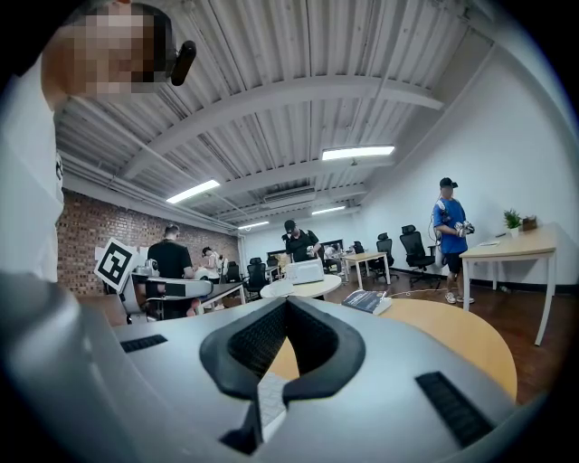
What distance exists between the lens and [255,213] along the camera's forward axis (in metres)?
4.881

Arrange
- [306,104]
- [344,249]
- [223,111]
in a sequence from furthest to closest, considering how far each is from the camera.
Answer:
[344,249] > [306,104] > [223,111]

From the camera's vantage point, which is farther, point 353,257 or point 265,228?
point 265,228

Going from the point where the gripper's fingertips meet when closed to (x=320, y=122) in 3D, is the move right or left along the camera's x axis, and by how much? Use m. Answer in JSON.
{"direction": "right", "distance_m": 0.540}

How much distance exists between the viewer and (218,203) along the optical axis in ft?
13.181

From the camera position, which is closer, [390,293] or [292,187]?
[390,293]

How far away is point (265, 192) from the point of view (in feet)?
12.795

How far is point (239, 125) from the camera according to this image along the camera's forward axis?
1631mm

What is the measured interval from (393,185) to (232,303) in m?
5.310

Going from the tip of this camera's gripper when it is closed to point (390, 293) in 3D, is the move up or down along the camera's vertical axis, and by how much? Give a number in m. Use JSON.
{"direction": "down", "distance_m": 1.190}

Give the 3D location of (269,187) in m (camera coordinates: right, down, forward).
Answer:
(-0.491, -1.171, 3.678)

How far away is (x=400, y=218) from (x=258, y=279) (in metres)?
4.051

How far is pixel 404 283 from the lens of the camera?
2.318 meters

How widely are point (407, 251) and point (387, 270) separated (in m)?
0.629

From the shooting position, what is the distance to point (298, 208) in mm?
5281

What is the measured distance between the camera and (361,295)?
2.542 feet

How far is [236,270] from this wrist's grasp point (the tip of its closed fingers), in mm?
4894

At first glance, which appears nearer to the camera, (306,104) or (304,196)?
(306,104)

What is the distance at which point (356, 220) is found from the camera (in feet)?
16.877

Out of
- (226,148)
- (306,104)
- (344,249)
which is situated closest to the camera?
(306,104)

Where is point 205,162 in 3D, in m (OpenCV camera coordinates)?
(-1.531, -1.279, 2.215)

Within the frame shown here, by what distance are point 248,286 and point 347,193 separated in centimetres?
422.3

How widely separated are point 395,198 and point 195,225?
5.744 meters

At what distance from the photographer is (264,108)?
121.9cm

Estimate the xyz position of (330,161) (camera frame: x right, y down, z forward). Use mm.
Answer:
(939, -1472, 2686)

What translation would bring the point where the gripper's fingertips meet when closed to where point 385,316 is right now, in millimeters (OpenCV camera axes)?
(504, 386, 424)

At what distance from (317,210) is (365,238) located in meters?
2.279
